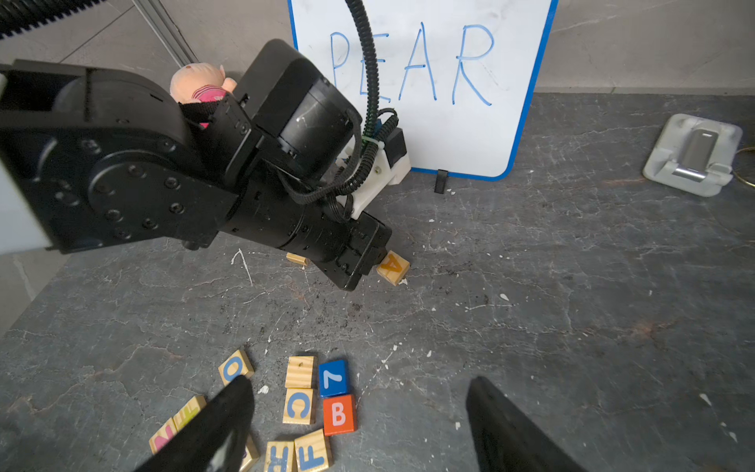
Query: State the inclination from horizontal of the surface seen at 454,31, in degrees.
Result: Approximately 65°.
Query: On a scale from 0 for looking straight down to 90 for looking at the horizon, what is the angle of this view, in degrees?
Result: Approximately 32°.
